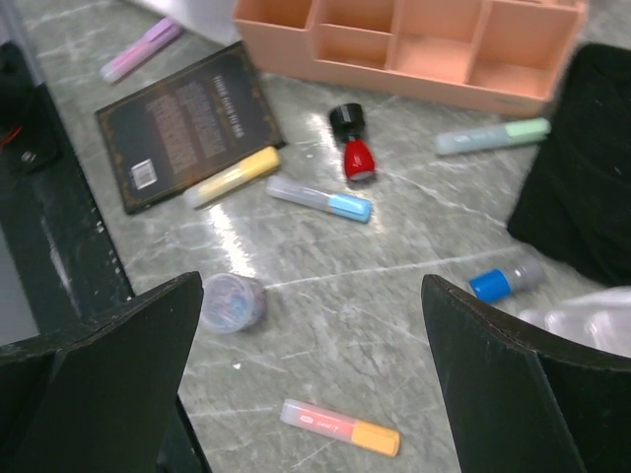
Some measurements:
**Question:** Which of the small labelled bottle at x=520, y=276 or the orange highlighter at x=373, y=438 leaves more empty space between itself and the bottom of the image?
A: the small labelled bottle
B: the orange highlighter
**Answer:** A

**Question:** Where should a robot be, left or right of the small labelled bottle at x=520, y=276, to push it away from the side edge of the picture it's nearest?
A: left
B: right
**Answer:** B

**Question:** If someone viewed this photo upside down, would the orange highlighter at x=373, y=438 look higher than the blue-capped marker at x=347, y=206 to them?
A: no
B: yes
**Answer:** B

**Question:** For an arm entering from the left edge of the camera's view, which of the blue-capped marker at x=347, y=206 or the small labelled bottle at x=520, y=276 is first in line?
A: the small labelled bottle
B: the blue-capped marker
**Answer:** B

